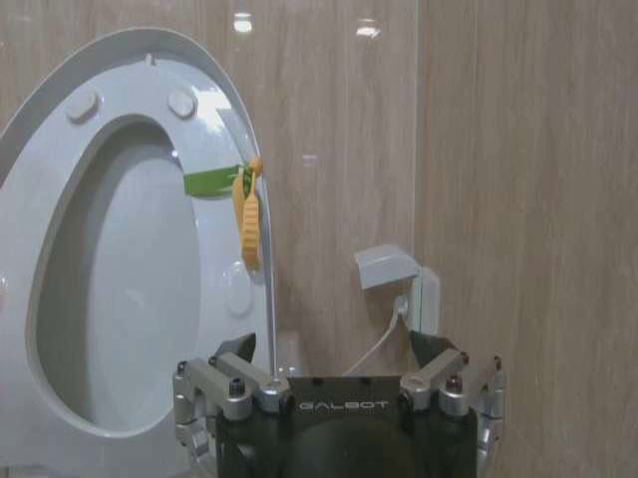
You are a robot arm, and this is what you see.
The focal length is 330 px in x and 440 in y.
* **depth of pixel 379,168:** 73.6 cm
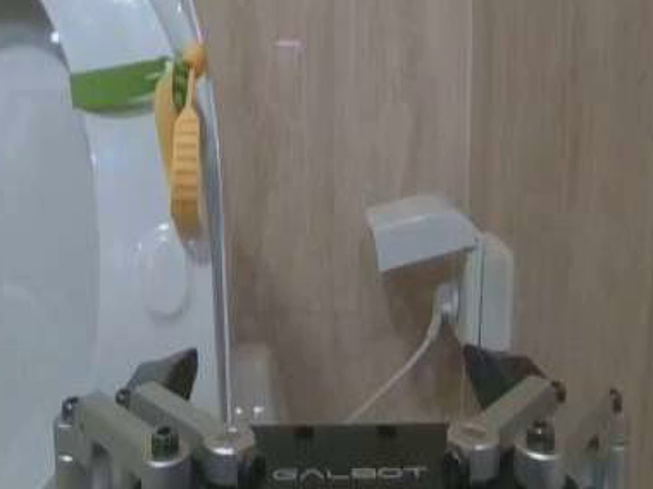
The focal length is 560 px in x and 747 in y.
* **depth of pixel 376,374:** 75.3 cm
